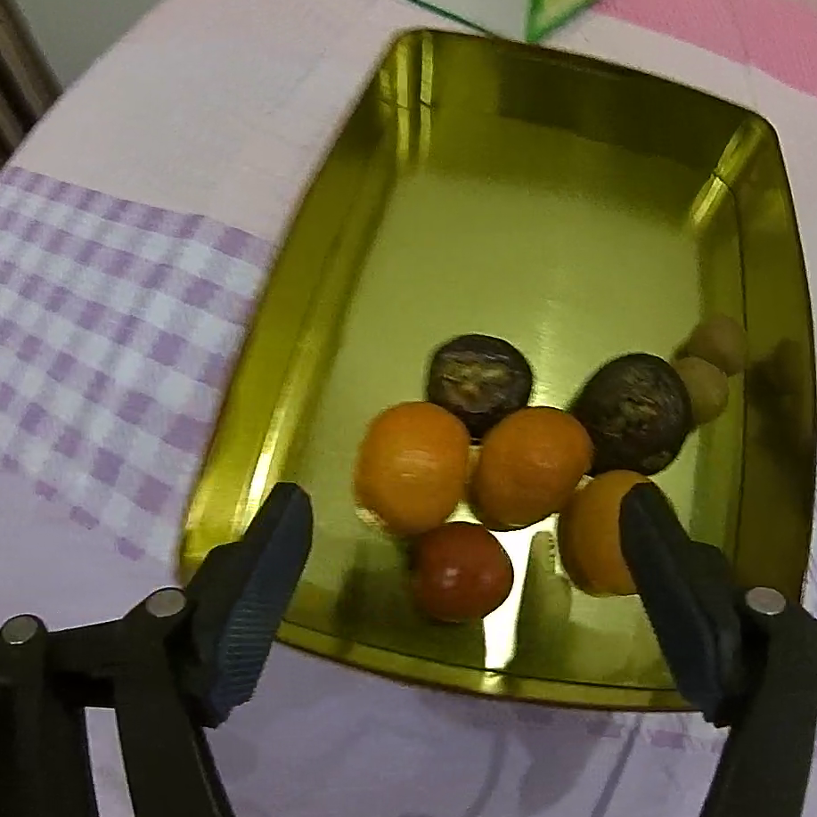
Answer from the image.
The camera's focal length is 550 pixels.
**Question:** Distance of the gold tin tray located at x=327, y=314 relative to the red fruit located at x=460, y=572?
**Answer:** About 108 mm

**Question:** Measure the width of the red fruit located at x=460, y=572 from the image.
**Answer:** About 29 mm

**Question:** distance from camera to the gold tin tray located at x=327, y=314?
**Answer:** About 204 mm

